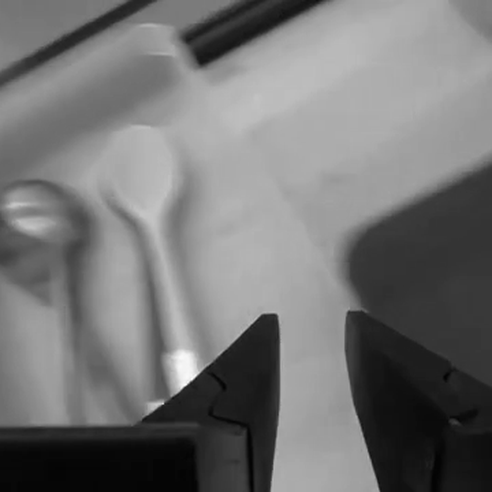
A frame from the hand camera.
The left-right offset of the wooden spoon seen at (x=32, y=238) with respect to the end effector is 0.154 m to the left.
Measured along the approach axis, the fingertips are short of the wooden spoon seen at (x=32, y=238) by 0.159 m.
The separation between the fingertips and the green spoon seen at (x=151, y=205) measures 0.187 m.
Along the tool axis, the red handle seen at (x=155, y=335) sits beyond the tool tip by 0.129 m.
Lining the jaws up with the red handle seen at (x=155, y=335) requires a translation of 0.075 m to the left and 0.080 m down.
